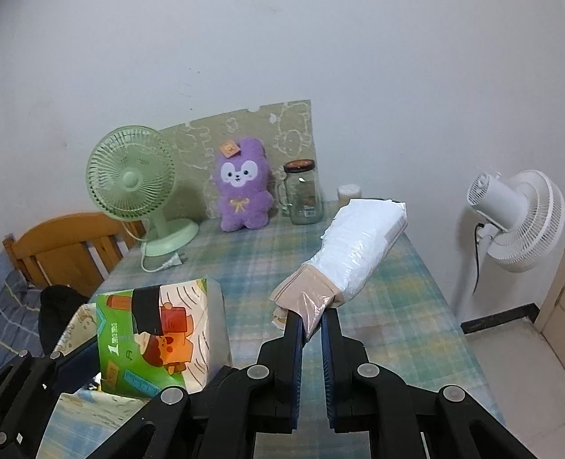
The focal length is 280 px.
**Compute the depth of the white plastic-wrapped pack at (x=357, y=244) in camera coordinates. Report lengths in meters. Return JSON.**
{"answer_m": 0.133}

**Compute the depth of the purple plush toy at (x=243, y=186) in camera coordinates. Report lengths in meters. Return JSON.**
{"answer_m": 0.637}

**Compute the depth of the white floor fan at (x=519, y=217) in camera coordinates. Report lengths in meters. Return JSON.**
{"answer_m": 0.497}

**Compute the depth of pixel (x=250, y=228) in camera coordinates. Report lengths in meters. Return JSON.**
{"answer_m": 0.675}

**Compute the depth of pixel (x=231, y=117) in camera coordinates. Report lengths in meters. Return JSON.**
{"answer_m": 0.655}

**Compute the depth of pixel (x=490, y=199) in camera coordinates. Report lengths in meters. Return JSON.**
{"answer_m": 0.512}

